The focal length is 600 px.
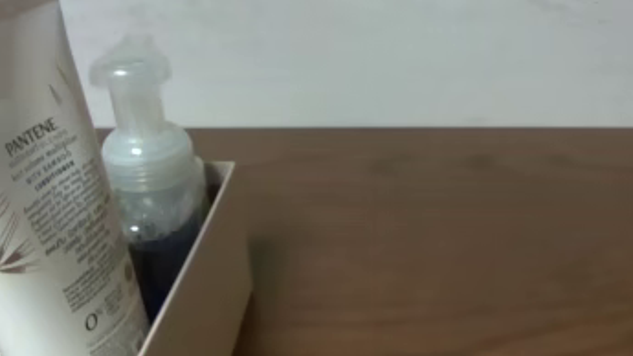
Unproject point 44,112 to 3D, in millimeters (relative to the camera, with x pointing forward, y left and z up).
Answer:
(205, 86, 20)

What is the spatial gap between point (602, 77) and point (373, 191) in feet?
0.86

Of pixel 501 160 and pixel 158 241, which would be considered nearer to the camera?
pixel 158 241

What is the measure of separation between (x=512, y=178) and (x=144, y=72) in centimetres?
33.6

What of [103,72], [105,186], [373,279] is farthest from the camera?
[373,279]

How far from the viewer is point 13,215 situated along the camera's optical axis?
0.19m

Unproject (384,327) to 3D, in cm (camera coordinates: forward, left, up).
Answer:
(35.5, -4.2, -9.0)

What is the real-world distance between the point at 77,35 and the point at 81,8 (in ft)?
0.09

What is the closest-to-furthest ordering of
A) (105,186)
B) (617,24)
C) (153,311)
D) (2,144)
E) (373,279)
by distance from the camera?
(2,144)
(105,186)
(153,311)
(373,279)
(617,24)

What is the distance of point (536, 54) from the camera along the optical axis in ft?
1.81

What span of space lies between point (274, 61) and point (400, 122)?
0.448 ft

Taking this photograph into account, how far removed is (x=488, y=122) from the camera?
58.9 centimetres

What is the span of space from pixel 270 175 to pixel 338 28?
153 mm

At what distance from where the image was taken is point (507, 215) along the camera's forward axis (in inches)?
17.83

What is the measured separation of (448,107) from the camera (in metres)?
0.59

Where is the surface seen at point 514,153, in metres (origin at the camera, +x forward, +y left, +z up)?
(0.546, -0.188, 0.024)

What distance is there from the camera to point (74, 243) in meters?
0.21

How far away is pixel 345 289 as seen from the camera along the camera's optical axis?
390mm

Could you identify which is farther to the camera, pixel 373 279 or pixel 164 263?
pixel 373 279

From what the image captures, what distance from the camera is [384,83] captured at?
0.58 meters

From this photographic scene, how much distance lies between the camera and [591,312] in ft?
1.14

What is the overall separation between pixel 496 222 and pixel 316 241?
139mm

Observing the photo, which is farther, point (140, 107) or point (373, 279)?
point (373, 279)
